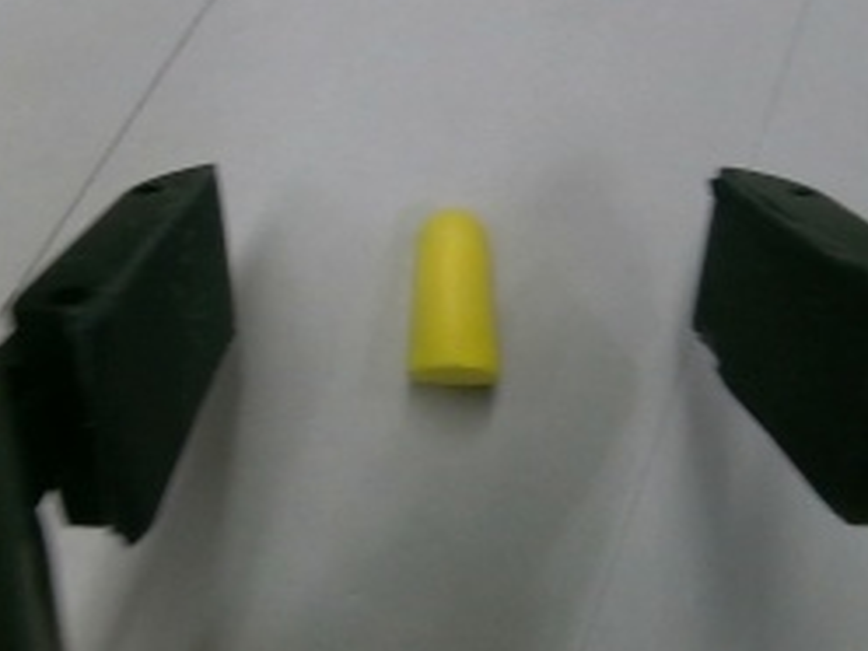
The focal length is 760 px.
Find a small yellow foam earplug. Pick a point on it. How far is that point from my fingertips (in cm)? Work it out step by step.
Where the fingertips would meet: pixel (446, 254), depth ≈ 10.8 cm
Small yellow foam earplug: pixel (453, 299), depth ≈ 10.2 cm
Ahead = object depth - fingertip depth = 10.2 - 10.8 = -0.6 cm
Right of the fingertips ≈ 0.1 cm
Down from the fingertips ≈ 0.6 cm
Total distance = √(ahead² + right² + down²) = √((-0.6)² + 0.1² + 0.6²) = 0.9 cm
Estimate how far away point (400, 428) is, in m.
0.108
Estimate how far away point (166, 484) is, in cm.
7.9
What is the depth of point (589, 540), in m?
0.106
